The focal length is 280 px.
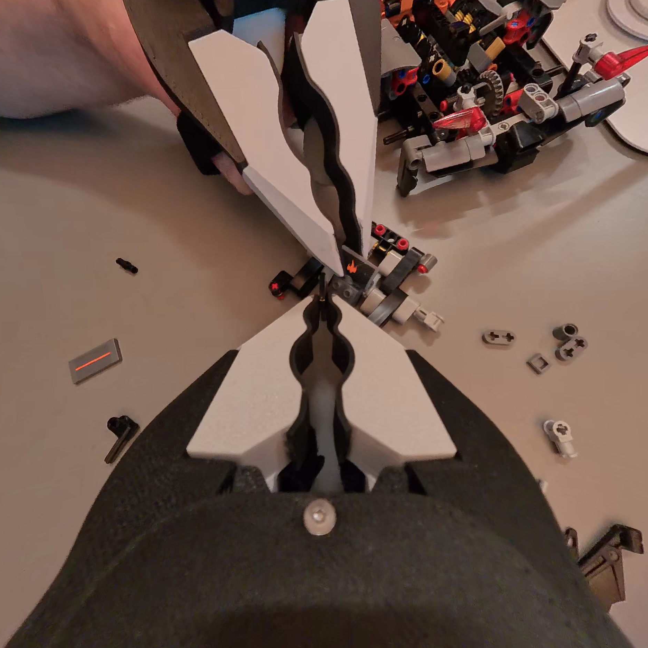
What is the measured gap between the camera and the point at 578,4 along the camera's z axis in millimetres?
207

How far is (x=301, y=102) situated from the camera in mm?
131

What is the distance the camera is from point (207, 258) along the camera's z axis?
0.192 meters

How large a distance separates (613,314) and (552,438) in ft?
0.248

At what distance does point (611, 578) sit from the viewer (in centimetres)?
11.6

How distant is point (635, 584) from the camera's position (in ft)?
0.383

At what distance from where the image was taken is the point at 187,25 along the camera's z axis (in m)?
0.095

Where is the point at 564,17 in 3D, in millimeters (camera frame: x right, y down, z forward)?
(176, -224, 205)

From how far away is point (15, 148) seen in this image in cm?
25.1

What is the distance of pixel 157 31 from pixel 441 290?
164 millimetres

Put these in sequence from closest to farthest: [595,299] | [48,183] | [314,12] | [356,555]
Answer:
[356,555]
[314,12]
[595,299]
[48,183]

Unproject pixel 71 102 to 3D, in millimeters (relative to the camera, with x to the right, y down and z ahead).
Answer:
(-189, -166, 209)

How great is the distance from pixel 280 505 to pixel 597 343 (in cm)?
17.8

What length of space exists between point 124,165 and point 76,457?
0.713ft

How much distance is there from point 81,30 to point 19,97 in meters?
0.110

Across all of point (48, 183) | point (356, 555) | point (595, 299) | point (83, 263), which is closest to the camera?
point (356, 555)

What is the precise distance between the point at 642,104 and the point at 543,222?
10.4 centimetres

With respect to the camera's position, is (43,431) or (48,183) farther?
(48,183)

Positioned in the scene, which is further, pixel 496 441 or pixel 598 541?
pixel 598 541

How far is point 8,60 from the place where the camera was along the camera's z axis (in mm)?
178

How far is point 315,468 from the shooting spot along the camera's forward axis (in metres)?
0.145

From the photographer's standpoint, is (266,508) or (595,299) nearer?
(266,508)

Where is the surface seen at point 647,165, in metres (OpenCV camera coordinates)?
(0.195, -0.096, 0.169)
